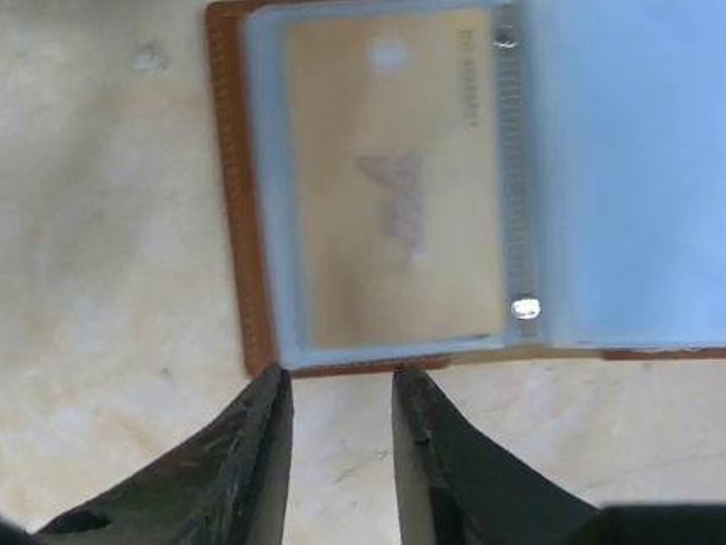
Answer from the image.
In terms of actual size, which is smaller: the card holder at pixel (517, 152) or the gold card?
gold card
Getting the card holder at pixel (517, 152) to the gold card means moving it which way on screen, right or left?
left
